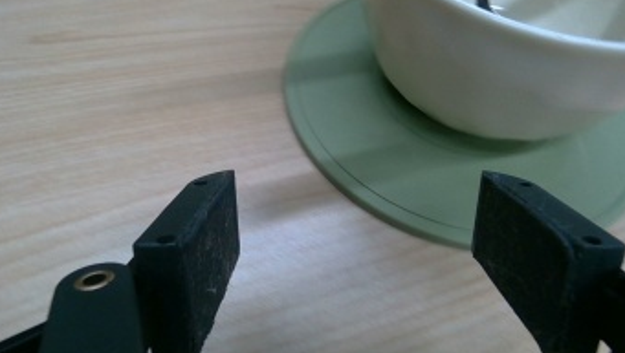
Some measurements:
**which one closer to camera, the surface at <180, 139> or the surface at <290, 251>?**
Closer: the surface at <290, 251>

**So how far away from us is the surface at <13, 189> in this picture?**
0.14 meters.

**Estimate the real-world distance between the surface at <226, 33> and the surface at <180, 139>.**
That's roughly 0.07 meters.

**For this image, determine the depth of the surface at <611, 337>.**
It's about 0.06 meters away.

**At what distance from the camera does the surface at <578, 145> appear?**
0.16 meters, roughly.

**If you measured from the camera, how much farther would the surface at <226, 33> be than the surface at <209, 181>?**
About 0.10 meters.

